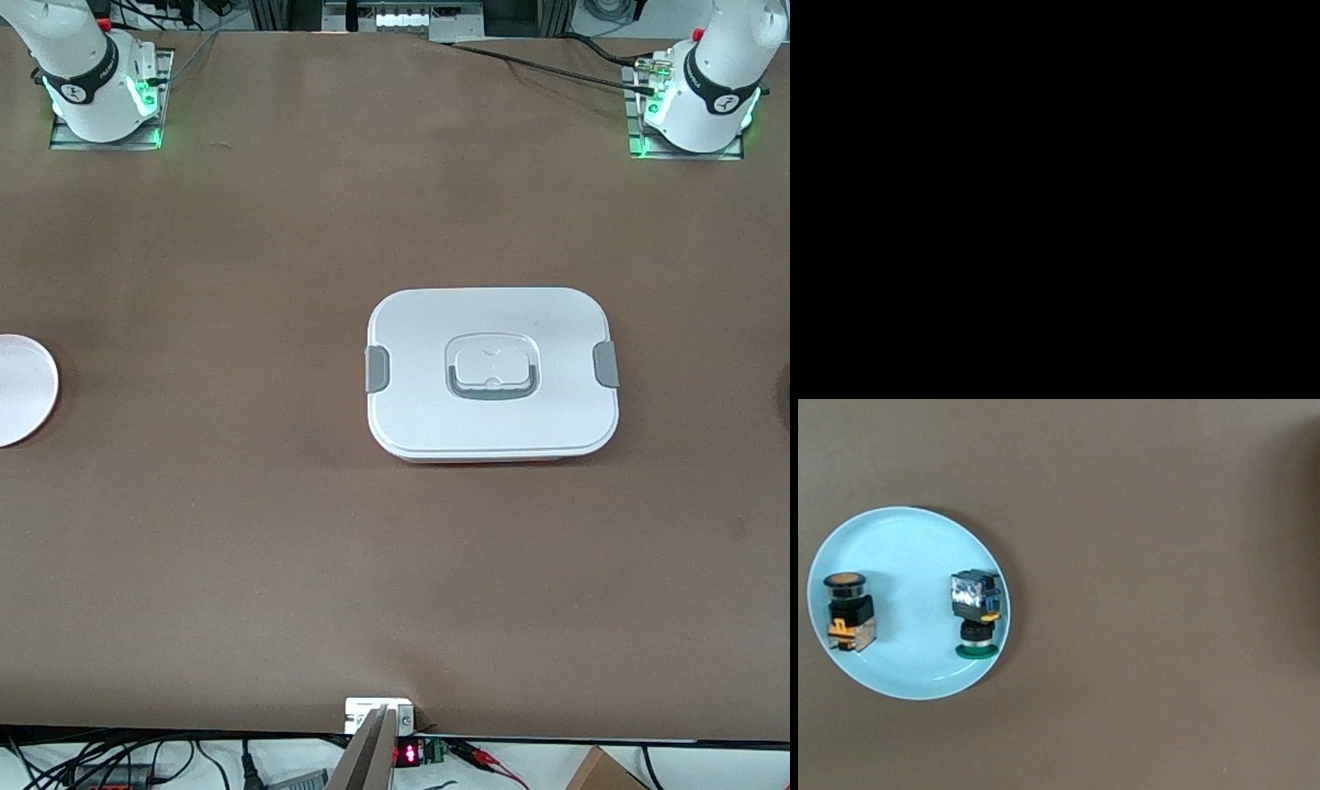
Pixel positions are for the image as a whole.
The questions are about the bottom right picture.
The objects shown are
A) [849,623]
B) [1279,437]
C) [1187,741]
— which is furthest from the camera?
[1187,741]

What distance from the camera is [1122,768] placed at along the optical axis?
0.589 meters

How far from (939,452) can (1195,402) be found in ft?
0.755

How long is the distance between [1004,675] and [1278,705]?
0.281 m

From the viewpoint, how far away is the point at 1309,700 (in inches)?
21.79

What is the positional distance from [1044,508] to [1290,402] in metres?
0.239

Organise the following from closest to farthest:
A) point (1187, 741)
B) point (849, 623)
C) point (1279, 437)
1. point (1279, 437)
2. point (849, 623)
3. point (1187, 741)

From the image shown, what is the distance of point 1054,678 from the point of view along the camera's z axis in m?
0.571

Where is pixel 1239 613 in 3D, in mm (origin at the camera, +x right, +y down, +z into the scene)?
(176, 18, 539)

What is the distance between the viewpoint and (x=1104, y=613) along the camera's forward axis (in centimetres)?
55.1

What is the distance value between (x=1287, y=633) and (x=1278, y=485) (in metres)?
0.144

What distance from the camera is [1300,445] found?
1.636 feet

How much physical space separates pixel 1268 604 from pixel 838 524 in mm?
409

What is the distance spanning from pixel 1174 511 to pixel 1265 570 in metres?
0.104

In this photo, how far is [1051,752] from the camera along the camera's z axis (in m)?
0.591

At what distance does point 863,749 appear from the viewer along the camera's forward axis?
0.608 m

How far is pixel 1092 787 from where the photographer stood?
1.959 ft

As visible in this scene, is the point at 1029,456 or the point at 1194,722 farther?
the point at 1194,722

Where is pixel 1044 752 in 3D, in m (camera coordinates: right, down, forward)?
(-0.015, 0.165, 0.591)

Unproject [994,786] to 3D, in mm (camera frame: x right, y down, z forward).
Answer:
(-68, 204, 606)

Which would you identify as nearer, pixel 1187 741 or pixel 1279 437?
pixel 1279 437

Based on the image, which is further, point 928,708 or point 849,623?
point 928,708

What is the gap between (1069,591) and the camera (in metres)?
0.549
